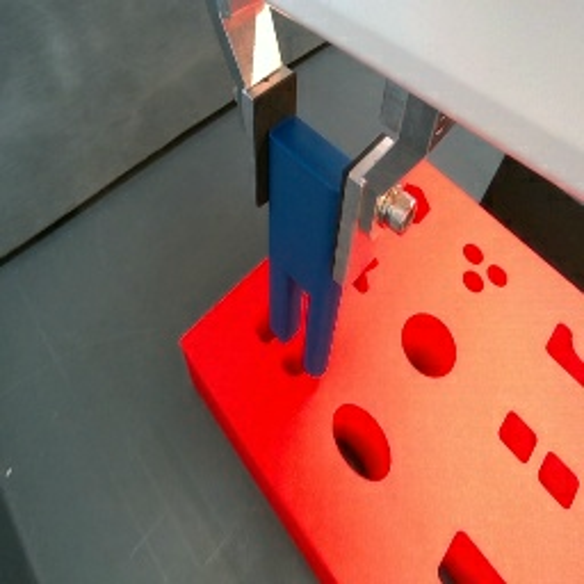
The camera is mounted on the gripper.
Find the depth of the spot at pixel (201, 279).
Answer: The depth is 30 centimetres.
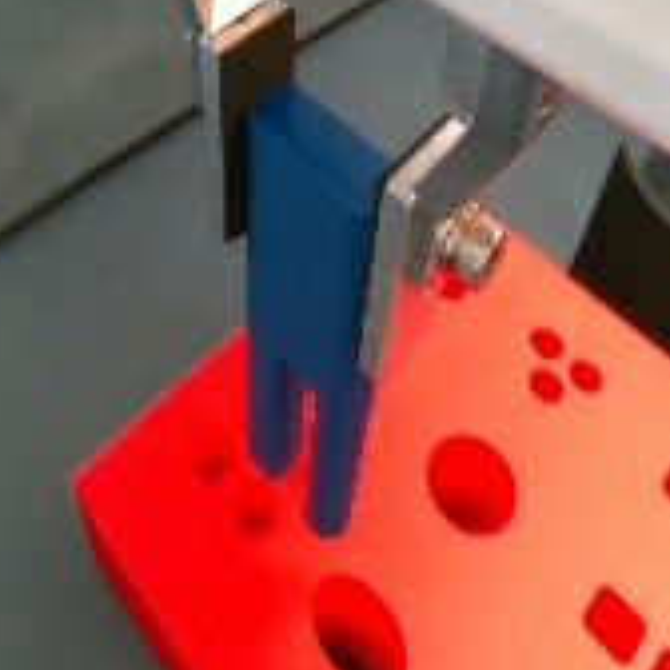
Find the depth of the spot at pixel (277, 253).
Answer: The depth is 15 centimetres.
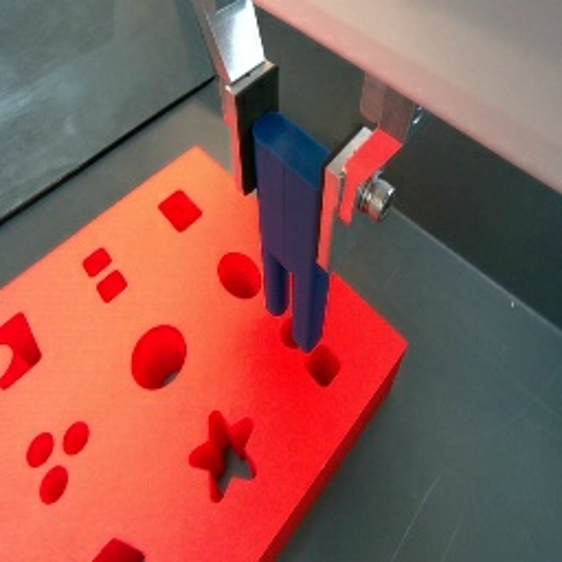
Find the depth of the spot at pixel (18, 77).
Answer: The depth is 36 centimetres.
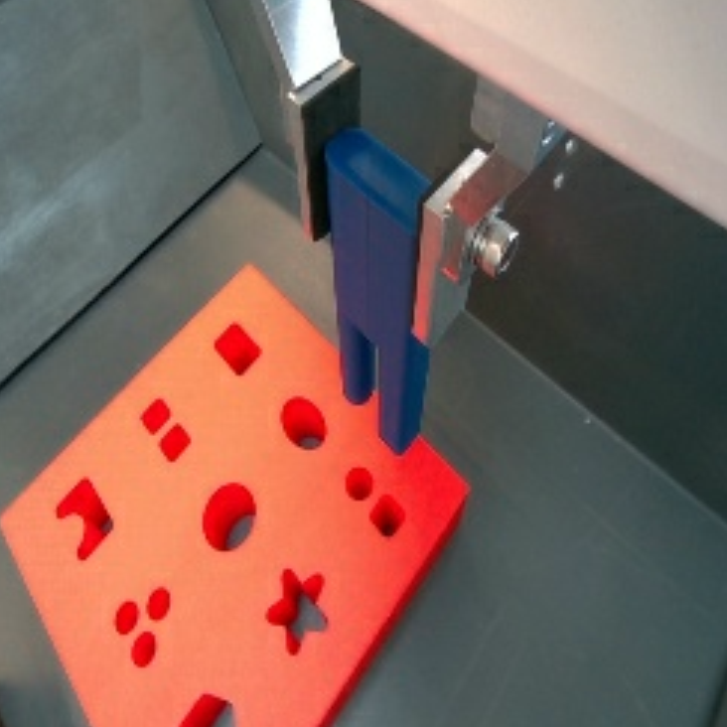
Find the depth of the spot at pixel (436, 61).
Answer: The depth is 31 centimetres.
